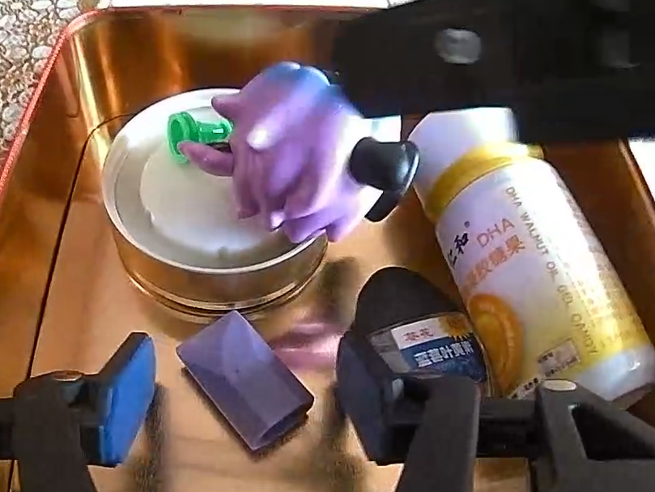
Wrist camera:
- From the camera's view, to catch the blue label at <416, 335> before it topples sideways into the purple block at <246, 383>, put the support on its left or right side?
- left
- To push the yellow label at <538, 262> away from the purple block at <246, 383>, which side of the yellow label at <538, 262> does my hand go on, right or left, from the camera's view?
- left
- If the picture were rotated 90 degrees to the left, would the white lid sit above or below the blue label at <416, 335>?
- below
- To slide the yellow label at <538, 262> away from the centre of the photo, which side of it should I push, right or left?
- left
